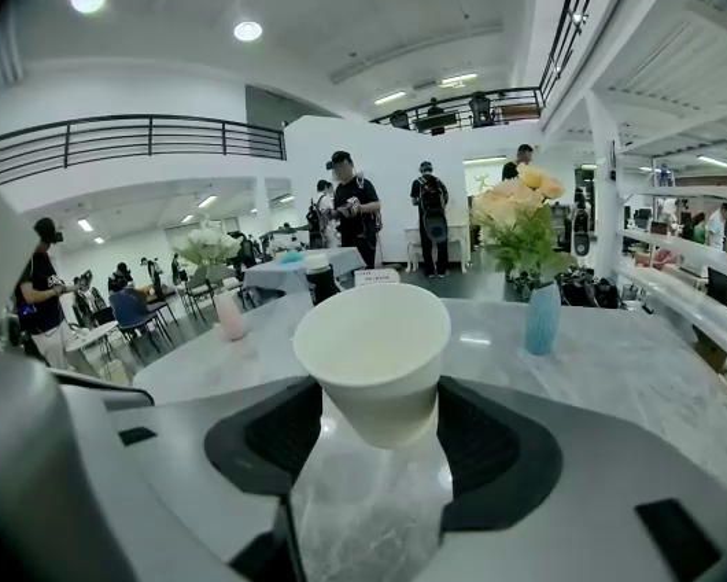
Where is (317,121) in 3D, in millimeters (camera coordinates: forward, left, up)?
(3541, 1028, 3524)

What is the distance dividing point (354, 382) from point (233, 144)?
5.32m

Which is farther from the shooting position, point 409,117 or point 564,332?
point 409,117

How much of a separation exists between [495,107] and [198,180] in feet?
20.69

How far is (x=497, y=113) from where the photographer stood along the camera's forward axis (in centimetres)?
308.8

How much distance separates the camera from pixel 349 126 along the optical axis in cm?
332.0

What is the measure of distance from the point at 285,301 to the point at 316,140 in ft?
14.34

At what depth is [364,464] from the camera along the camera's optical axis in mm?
193

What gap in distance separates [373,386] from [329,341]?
3.0 centimetres

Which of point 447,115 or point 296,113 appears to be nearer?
point 447,115

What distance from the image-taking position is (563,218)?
3347 mm

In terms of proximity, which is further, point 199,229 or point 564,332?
point 199,229

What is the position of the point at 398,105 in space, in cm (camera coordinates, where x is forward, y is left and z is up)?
(464.1, -92.5, 537.5)

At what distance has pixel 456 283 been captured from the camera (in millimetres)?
2629

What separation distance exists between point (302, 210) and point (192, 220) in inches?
126.07

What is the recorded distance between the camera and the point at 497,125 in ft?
10.08

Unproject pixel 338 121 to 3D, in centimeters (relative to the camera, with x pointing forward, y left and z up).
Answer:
(336.7, 56.0, 333.6)

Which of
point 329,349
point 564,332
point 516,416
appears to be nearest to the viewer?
point 516,416

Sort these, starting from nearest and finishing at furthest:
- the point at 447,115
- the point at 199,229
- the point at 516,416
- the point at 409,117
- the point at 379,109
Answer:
the point at 516,416 → the point at 199,229 → the point at 447,115 → the point at 409,117 → the point at 379,109

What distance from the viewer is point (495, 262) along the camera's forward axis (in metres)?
0.31

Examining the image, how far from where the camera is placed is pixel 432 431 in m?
0.21

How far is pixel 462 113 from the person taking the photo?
349.4 cm

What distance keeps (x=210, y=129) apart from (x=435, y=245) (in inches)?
189.20
